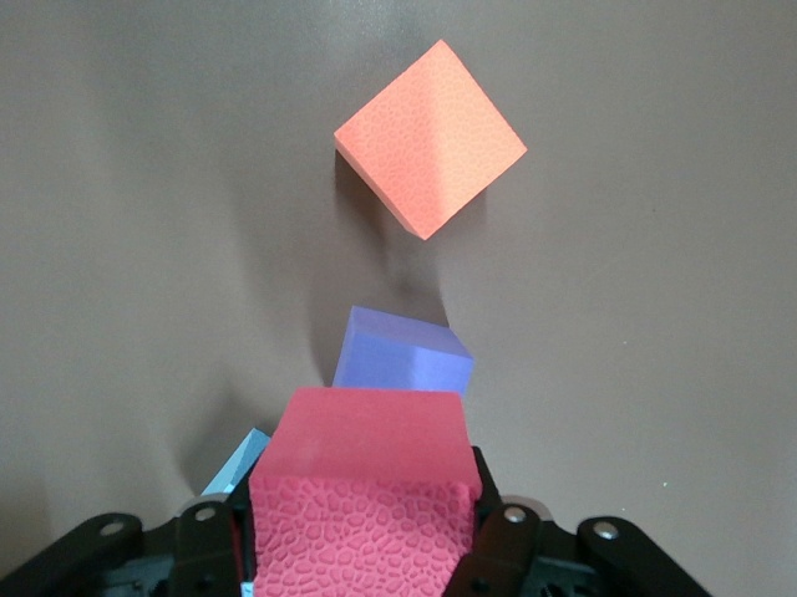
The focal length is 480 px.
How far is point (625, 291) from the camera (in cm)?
29.6
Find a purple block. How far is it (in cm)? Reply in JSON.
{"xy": [391, 351], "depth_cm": 22.5}
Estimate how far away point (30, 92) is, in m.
0.238
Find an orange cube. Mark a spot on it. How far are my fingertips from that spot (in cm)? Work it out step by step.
Where the fingertips would meet: pixel (372, 486), depth: about 16.4 cm
Orange cube: pixel (430, 142), depth: about 20.4 cm
Ahead = object depth - fingertip depth = 20.4 - 16.4 = 4.0 cm
Right of the fingertips: about 2.2 cm
Down from the fingertips: about -13.1 cm
Straight-line distance = sqrt(ahead^2 + right^2 + down^2) = sqrt(4.0^2 + 2.2^2 + (-13.1)^2) = 13.9 cm
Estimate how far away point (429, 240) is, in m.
0.275
